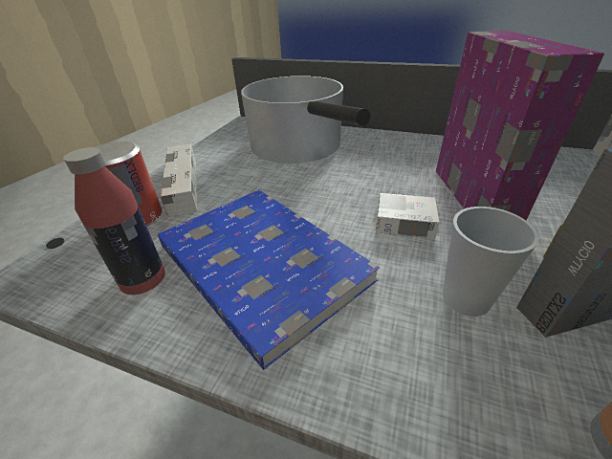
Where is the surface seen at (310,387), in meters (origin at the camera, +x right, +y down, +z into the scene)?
(0.004, 0.138, 0.283)

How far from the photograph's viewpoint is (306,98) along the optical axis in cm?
73.9

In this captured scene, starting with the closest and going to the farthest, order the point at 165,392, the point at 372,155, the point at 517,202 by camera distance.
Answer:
the point at 517,202 < the point at 372,155 < the point at 165,392

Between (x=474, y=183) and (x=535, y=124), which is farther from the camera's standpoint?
(x=474, y=183)

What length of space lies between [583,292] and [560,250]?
0.129 ft

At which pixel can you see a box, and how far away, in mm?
(179, 181), 512 mm

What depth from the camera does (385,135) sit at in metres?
0.73

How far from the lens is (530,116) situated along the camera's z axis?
347 millimetres

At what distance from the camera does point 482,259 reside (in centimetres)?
28.3

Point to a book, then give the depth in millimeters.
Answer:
[267, 272], 368 millimeters

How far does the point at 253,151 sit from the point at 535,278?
1.734 feet

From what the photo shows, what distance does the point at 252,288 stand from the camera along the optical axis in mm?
349

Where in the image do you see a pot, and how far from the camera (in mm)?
[296,121], 581 mm

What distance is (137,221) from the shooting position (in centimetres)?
34.0

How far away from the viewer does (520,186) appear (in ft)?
1.31

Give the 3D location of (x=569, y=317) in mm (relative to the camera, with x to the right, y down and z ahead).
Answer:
(244, 82, 300)

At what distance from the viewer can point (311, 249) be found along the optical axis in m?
0.40

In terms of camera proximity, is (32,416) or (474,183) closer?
(474,183)

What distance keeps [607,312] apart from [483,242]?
0.420ft

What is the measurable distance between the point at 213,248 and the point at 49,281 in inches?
8.05
